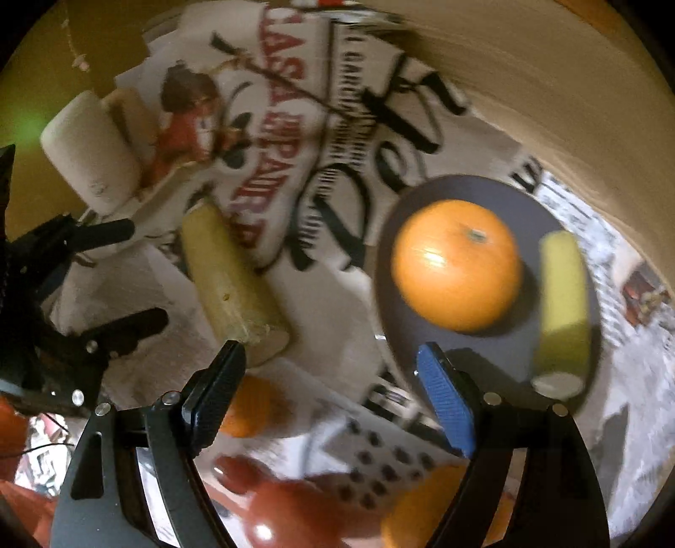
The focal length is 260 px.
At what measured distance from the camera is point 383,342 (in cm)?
12.2

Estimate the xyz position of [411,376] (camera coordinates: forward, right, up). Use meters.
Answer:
(0.115, 0.039, -0.047)

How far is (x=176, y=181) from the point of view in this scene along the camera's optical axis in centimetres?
20.3

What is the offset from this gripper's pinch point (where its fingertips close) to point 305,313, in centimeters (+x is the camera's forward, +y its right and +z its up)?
(2.5, -1.6, 1.6)

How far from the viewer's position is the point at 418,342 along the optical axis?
0.129m

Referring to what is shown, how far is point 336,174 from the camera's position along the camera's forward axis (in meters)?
0.201

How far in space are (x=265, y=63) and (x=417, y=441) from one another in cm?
27.4

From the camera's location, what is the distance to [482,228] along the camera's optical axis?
104 mm

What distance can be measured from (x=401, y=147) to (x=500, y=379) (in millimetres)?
194

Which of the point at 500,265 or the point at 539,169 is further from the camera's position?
the point at 539,169

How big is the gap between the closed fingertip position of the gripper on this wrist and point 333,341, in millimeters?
17

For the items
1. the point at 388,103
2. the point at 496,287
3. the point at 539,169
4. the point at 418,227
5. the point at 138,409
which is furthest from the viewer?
the point at 539,169

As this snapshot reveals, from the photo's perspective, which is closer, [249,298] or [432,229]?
[432,229]

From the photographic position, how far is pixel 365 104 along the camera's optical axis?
0.157 metres

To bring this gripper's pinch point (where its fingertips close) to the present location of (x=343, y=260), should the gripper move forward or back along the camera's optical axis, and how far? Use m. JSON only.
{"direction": "forward", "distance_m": 0.038}

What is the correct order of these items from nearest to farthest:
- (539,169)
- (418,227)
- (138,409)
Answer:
(138,409) → (418,227) → (539,169)

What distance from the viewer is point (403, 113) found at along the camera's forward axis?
0.545 feet

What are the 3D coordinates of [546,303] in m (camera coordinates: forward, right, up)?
(0.125, 0.139, -0.016)

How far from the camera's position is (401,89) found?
143 mm

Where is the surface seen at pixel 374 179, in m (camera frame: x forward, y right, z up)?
(0.202, 0.036, 0.082)

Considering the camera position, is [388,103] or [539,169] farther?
[539,169]

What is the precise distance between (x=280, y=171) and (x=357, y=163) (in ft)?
0.217

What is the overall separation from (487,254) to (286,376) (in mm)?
121

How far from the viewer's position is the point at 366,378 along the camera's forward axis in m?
0.136

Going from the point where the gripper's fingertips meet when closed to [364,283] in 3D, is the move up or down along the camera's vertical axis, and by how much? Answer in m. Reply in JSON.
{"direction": "up", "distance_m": 0.034}

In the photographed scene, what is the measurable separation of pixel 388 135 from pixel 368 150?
0.074ft

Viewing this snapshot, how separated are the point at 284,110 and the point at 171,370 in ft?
0.685
